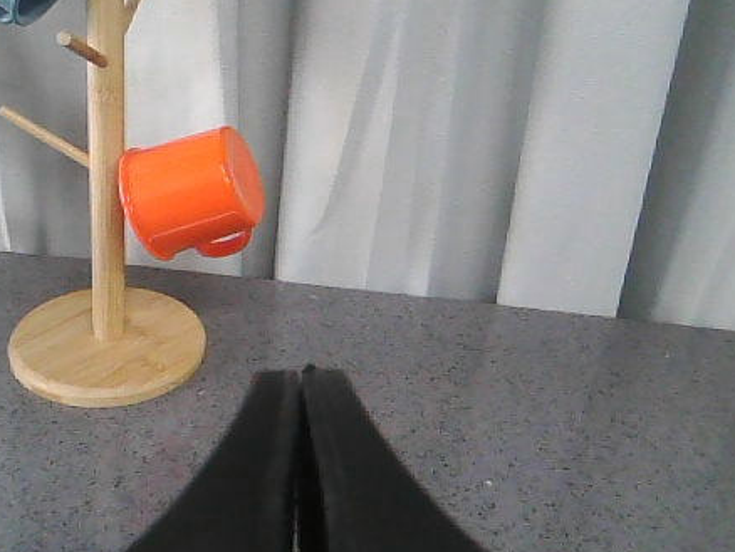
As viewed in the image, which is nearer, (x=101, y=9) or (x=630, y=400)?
(x=101, y=9)

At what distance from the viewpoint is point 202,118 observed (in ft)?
1.985

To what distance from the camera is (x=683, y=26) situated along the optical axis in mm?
600

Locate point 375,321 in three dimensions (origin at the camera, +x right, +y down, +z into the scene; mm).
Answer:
(6, 35, 646)

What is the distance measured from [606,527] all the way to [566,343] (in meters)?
0.189

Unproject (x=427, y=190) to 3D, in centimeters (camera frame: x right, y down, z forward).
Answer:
(4.6, -6.7, 64.8)

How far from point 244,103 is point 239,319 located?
16.5 centimetres

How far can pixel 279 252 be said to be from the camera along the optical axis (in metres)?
0.683

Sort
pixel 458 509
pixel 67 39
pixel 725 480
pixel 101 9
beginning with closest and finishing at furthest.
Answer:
pixel 67 39, pixel 101 9, pixel 458 509, pixel 725 480

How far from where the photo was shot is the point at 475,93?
0.621m

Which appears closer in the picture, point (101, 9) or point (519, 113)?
point (101, 9)

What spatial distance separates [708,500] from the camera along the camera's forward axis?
51.9 centimetres

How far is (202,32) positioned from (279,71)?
0.072m

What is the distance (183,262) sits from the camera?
67.7cm

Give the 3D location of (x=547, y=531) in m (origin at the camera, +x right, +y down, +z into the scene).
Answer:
(0.098, 0.140, 0.478)

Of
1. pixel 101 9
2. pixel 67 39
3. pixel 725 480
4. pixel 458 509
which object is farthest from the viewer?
pixel 725 480

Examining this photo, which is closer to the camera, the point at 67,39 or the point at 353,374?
the point at 67,39

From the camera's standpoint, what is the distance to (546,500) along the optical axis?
0.500m

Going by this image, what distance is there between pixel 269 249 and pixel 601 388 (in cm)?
27.8

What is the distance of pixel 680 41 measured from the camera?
56.8 cm

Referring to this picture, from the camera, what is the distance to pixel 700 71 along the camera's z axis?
611mm

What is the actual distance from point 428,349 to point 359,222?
0.114 metres

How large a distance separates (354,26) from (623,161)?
0.719 ft
